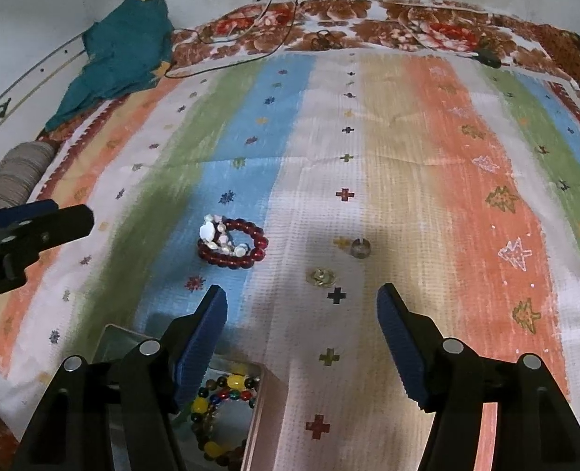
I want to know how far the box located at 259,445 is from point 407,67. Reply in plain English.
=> roughly 634 millimeters
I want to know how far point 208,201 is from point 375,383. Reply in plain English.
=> roughly 271 millimeters
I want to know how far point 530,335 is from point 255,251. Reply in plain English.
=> roughly 278 millimeters
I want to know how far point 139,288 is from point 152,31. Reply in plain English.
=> roughly 927 millimeters
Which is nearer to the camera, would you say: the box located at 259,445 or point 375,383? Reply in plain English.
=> The box located at 259,445, by the look of it.
